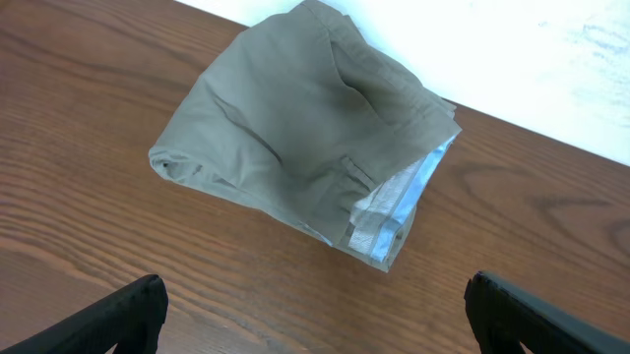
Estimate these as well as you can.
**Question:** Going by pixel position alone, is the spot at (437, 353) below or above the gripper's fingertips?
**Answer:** In the picture, the spot at (437, 353) is below the gripper's fingertips.

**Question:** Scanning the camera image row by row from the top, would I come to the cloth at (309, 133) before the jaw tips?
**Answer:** Yes.

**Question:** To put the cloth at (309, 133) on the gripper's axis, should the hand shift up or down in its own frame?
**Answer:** It's down.

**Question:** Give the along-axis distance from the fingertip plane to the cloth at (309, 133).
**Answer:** Still 27 cm.

